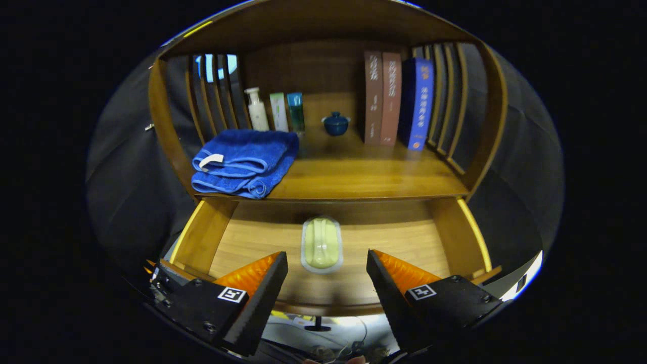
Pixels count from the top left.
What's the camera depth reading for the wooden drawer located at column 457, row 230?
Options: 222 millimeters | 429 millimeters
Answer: 222 millimeters
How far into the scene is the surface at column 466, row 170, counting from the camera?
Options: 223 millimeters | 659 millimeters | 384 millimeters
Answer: 223 millimeters
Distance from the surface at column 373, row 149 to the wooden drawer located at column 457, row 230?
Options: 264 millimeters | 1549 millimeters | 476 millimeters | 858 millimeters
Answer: 264 millimeters
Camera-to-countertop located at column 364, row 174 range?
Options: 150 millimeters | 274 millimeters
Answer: 274 millimeters
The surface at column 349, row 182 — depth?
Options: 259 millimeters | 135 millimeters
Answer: 259 millimeters
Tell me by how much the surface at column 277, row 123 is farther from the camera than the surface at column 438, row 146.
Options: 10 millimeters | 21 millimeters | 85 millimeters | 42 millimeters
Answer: 85 millimeters
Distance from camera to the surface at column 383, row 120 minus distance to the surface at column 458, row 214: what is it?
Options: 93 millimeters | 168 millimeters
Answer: 93 millimeters
